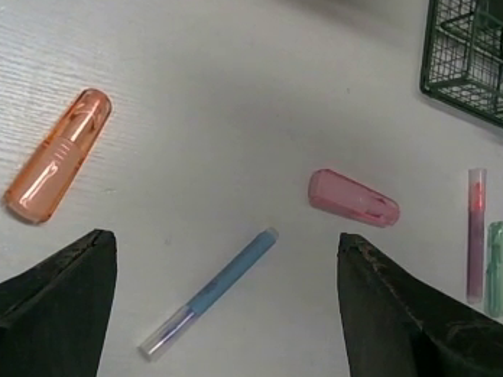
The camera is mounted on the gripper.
Do we move right or left to line up with the pink cap?
1. left 2. right
2
Am I to the right of the pink pen at pixel (476,175), meaning I should slide left?
1. Yes 2. No
2
How far forward until the jaws are level with the pink pen at pixel (476,175)?
1. 24.6 cm 2. 14.1 cm
1
How far left/right must the TCP travel to sit in line with the blue pen at pixel (177,325)?
1. right by 3.8 cm 2. left by 3.8 cm
2
Approach-axis distance from fingertips to the pink cap, please.
1. 6.3 cm 2. 29.6 cm 3. 17.7 cm 4. 10.5 cm
3
